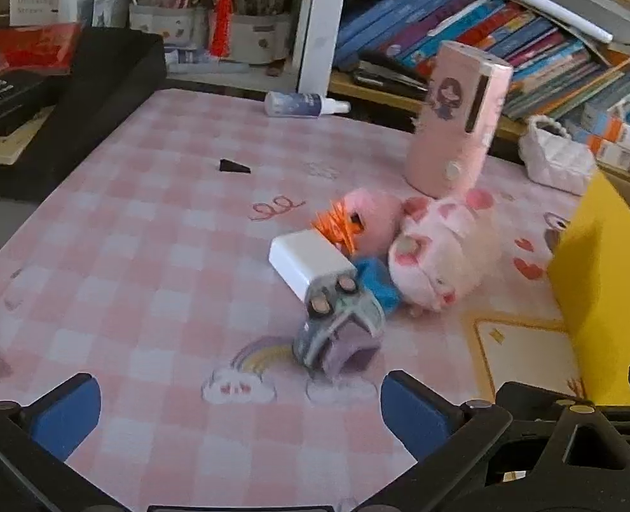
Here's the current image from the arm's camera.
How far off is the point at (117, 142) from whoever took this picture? The depth at the point at (117, 142) is 48.1 centimeters.
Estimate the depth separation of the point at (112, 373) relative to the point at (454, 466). Compared with the point at (454, 466), the point at (112, 373) is farther from the lens by 18.0 centimeters.
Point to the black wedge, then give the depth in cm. (234, 166), 47.2 centimeters
